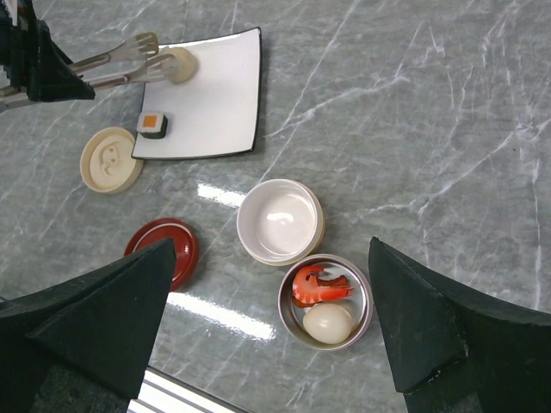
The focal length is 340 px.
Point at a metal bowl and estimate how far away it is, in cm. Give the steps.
Pixel: (358, 305)
Edges: (325, 254), (325, 350)
Size in pixels = 350 - 254 = 96 px
Physical size ~ 11.5 cm
Distance from the camera = focal length * physical size / size in pixels = 340 * 11.5 / 96 = 40.7 cm
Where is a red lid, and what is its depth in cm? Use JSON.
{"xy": [161, 228], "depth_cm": 52.8}
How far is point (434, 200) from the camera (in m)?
0.449
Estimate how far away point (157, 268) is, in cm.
12.9
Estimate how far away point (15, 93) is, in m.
0.447
